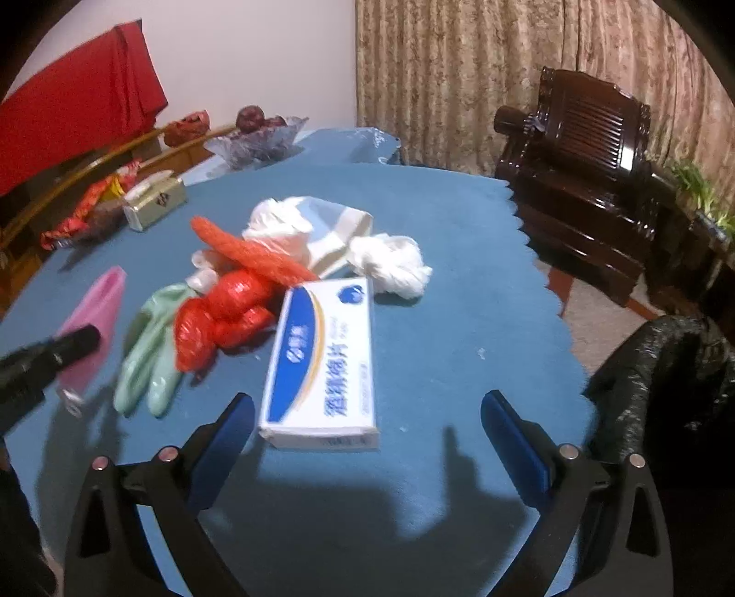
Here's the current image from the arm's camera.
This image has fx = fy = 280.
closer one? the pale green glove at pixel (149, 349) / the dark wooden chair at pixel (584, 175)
The pale green glove.

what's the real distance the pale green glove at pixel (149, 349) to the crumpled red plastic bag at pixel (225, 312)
Approximately 7.3 centimeters.

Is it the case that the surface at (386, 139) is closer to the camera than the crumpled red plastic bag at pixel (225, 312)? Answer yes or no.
No.

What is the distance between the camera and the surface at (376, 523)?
Approximately 10.6 centimeters.

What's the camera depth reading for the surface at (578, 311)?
Approximately 85.7 centimeters.

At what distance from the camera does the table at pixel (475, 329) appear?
Approximately 18.8 centimeters.

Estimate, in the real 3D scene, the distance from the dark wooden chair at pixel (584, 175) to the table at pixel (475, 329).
Approximately 163.1 centimeters.

